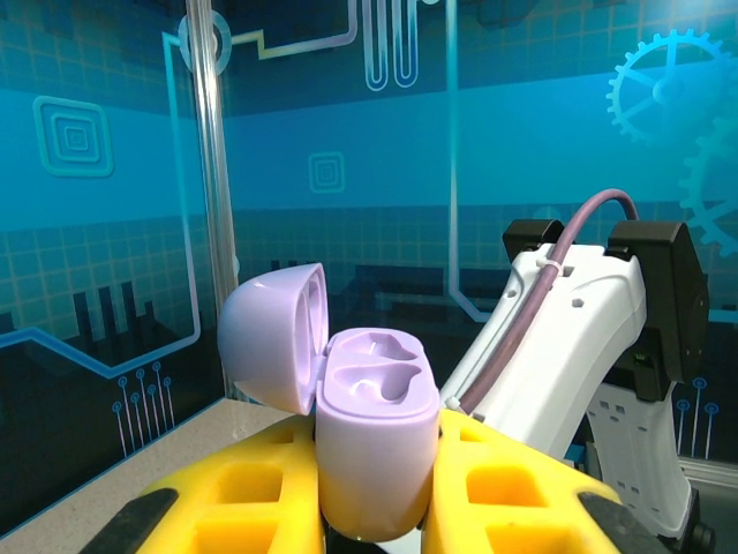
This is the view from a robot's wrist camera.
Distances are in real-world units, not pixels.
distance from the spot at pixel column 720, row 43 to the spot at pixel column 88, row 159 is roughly 945 mm
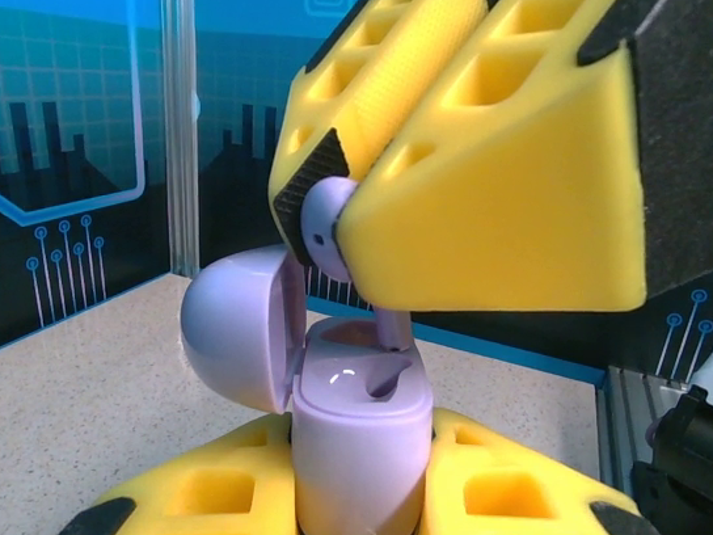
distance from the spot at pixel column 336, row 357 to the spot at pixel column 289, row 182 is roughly 27 mm
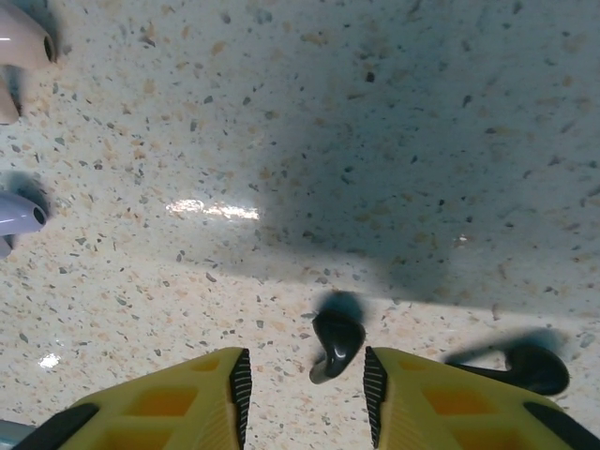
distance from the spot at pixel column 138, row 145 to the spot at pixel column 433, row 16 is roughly 80 mm
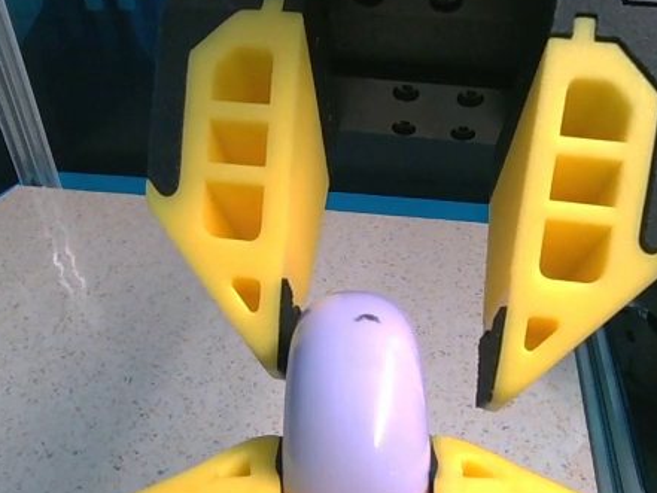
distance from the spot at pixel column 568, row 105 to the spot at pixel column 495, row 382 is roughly 49 mm
